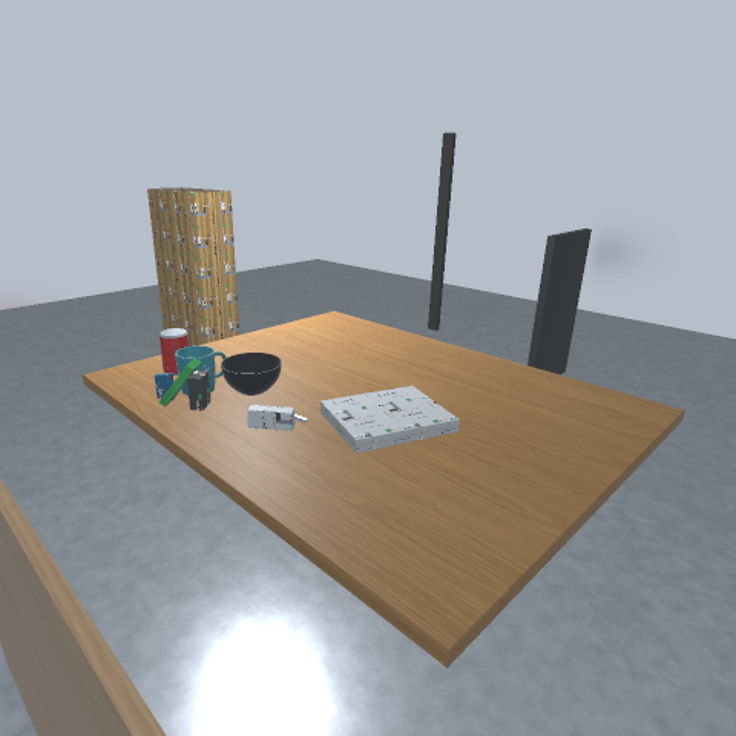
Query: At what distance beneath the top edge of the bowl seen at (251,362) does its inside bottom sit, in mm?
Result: 69
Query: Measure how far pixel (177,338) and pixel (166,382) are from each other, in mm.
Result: 153
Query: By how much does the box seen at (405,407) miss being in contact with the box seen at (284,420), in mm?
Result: 72
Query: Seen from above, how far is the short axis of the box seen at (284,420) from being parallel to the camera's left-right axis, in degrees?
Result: 86
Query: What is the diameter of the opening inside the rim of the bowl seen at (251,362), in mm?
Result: 143
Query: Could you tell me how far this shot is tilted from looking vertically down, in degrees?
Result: 68
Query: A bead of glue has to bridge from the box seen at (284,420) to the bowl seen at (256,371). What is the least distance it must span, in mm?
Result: 102
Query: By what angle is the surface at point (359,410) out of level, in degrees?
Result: 0
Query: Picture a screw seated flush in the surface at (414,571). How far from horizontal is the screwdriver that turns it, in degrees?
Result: 90
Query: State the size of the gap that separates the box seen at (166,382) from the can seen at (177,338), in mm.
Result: 118
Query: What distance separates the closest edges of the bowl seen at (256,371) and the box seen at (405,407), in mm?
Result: 142
